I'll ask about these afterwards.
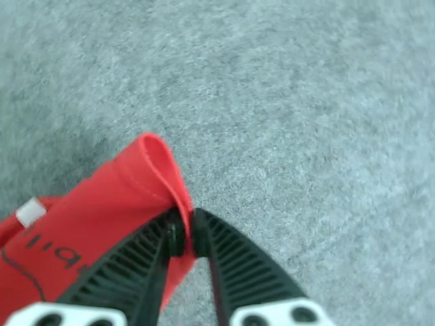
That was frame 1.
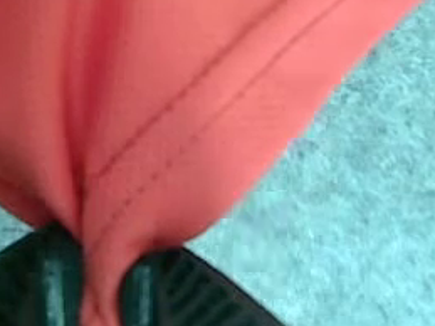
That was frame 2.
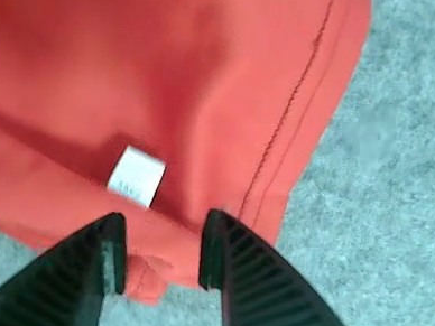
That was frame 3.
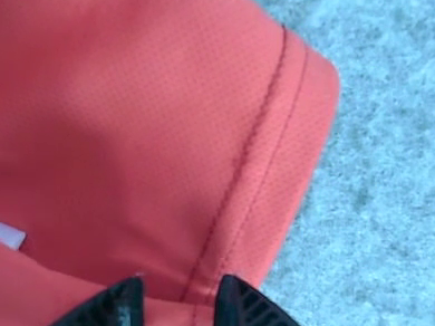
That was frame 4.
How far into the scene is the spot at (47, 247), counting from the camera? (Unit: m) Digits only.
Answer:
0.138
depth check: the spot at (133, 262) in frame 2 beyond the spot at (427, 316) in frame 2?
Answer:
no
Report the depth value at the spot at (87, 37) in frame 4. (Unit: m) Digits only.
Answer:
0.130
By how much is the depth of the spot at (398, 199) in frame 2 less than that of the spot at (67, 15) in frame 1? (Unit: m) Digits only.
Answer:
0.035
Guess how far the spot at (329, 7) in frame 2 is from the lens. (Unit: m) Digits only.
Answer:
0.155
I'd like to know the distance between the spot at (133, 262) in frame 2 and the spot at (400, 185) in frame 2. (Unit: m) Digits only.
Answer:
0.094
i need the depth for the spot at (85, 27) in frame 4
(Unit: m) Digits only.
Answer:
0.130
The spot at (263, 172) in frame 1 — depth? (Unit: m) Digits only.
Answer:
0.212
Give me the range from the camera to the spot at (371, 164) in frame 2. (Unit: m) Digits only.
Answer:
0.198
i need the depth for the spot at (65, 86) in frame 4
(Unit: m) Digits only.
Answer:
0.131
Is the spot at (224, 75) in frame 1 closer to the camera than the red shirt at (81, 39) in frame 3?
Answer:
no
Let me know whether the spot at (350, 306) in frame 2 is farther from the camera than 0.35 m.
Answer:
no
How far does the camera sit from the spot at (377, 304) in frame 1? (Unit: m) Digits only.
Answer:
0.198
